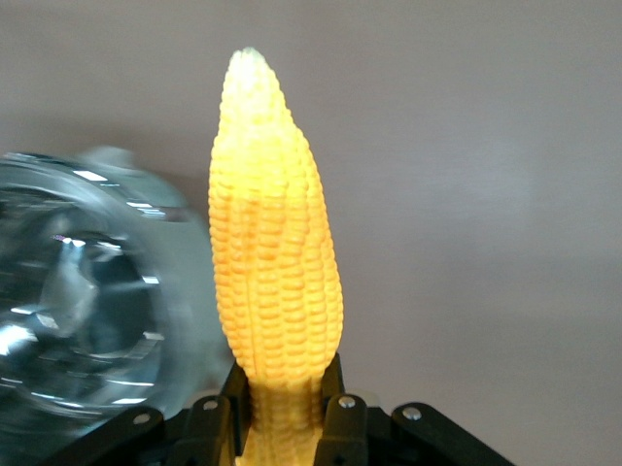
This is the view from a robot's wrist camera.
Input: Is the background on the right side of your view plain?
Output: Yes, it's a plain greyish surface.
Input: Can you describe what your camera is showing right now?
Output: A yellow ear of corn stands upright between the black fingers of my gripper, in front of a plain greyish surface. To the left is a blurry, shiny, transparent object with bright reflections on it.
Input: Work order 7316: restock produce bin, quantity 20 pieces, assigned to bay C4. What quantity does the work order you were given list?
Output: The work order lists a quantity of 20 pieces.
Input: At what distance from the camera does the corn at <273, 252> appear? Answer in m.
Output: 0.124 meters
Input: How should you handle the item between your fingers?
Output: I should keep a gentle but steady grip so I don't crush its kernels or let it slip.
